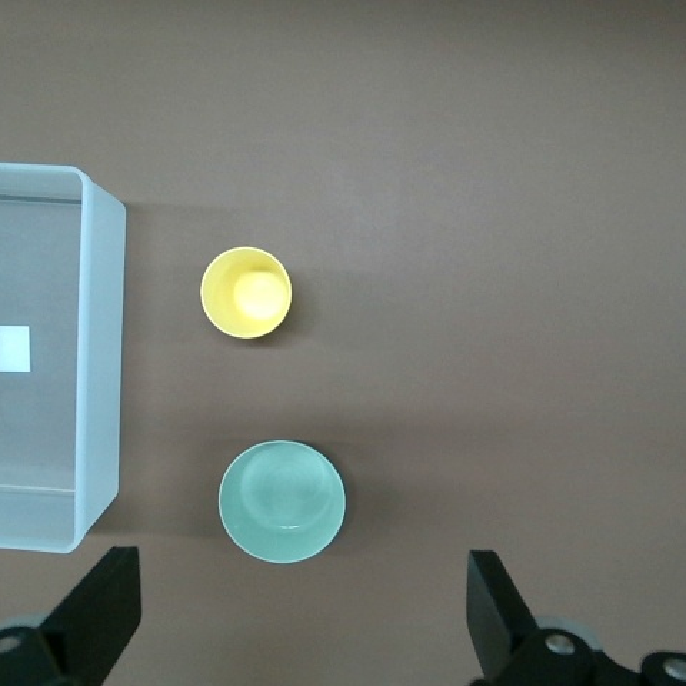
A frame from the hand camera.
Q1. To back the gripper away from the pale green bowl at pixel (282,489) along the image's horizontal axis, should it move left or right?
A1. Right

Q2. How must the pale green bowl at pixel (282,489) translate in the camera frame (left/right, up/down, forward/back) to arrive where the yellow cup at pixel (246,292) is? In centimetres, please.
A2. 3.3 centimetres left, 20.1 centimetres up and 2.3 centimetres back

